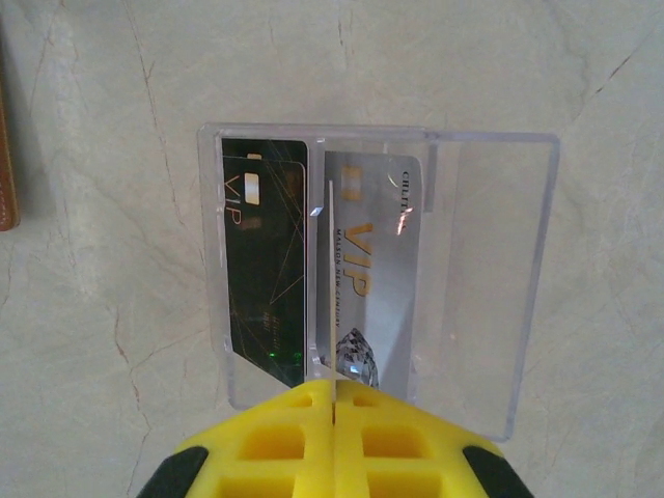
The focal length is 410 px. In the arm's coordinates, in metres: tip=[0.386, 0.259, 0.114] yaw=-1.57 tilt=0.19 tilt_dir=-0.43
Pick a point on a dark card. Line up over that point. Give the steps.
Dark card: at (265, 259)
Going straight down, the gripper lands at: (320, 310)
Error right in the picture: about -0.019 m
Error up in the picture: about 0.016 m
Picture right, in the arm's axes = (cos(yaw), sin(yaw)) = (cos(-1.57), sin(-1.57)) = (0.001, -1.000)
Picture up, in the arm's axes = (-sin(yaw), cos(yaw)) = (1.000, 0.001)
Move = error right * picture right + error up * picture up = -0.019 * (0.001, -1.000) + 0.016 * (1.000, 0.001) = (0.016, 0.019) m
Goal = tip + move = (0.386, 0.259) + (0.016, 0.019) = (0.402, 0.278) m
Length of the move = sqrt(0.016^2 + 0.019^2) = 0.025 m
Lined up before moving (within 0.02 m)? 0.025 >= 0.02, so no
